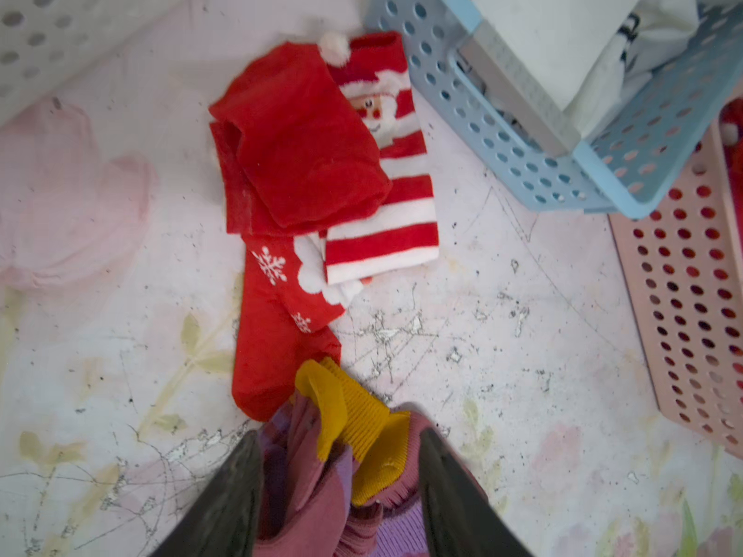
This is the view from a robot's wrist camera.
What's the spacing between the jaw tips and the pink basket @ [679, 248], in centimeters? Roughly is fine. 31 centimeters
